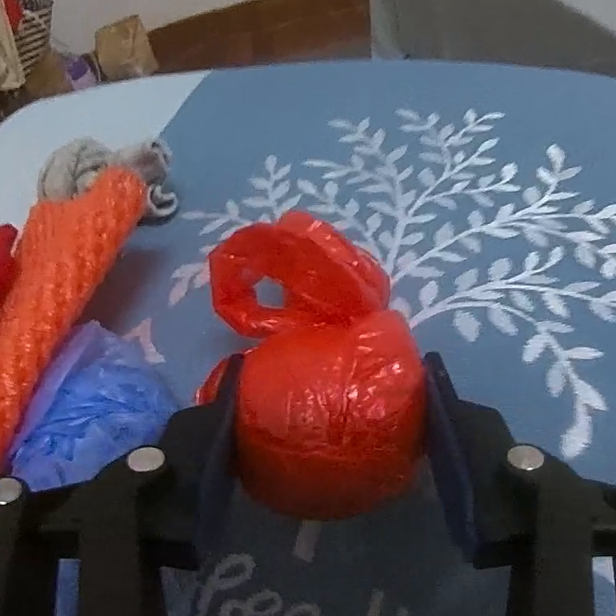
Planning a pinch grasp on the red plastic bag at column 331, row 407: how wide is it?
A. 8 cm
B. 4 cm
B
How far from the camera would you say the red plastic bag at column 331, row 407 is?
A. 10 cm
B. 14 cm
A
